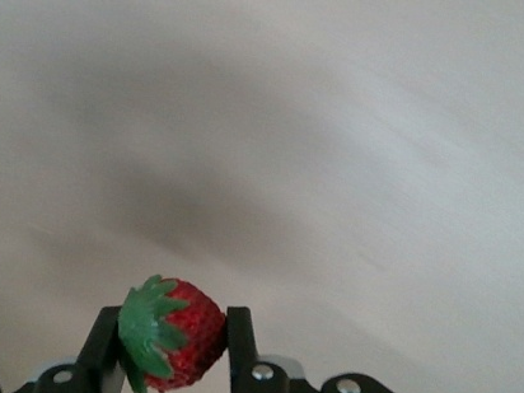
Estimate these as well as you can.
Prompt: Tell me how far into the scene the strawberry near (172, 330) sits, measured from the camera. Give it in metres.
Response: 0.136 metres

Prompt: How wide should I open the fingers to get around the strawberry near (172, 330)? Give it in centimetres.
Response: 3.0 centimetres

